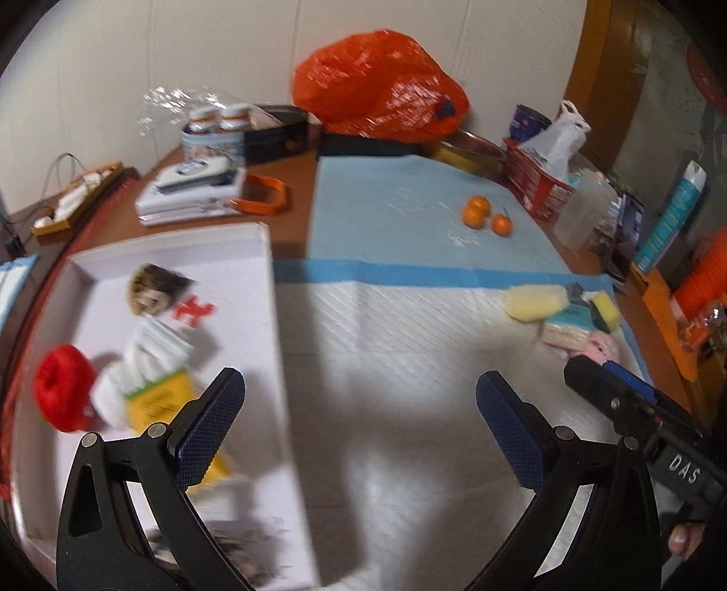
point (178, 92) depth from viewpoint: 39 centimetres
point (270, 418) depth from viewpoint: 17 centimetres
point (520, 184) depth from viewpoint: 48 centimetres
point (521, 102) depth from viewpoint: 56 centimetres
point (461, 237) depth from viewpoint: 36 centimetres
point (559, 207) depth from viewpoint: 40 centimetres
